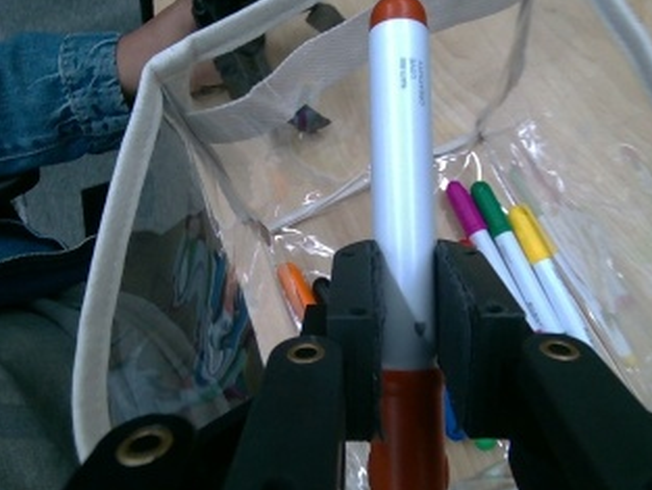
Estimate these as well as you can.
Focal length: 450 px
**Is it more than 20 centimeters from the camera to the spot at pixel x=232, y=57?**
Yes

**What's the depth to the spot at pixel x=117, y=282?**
About 14.8 centimeters

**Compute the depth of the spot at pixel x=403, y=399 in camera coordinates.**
About 10.2 centimeters

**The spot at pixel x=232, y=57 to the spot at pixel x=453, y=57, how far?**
About 19.0 centimeters

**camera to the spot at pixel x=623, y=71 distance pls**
About 36.7 centimeters

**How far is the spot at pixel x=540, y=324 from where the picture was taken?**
About 29.3 centimeters

